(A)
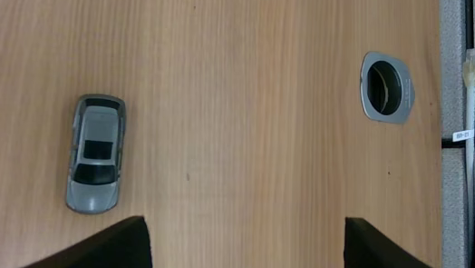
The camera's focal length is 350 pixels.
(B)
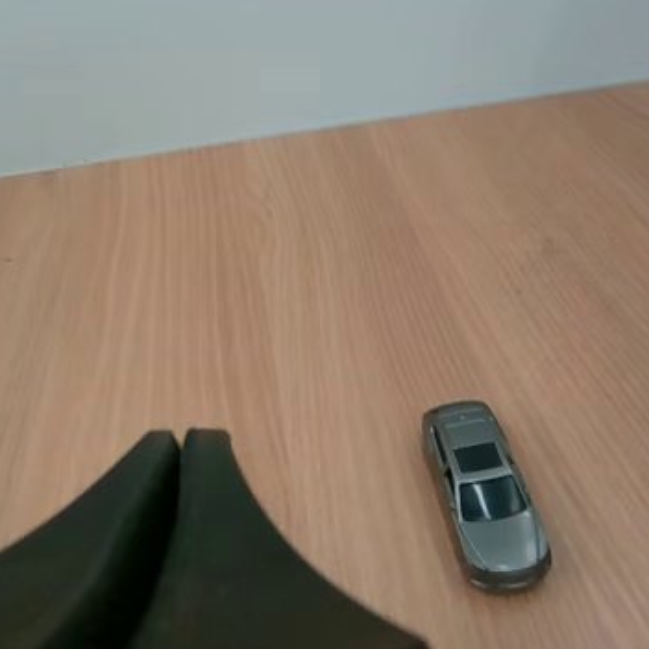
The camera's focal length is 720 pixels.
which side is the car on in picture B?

right

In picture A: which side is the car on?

left

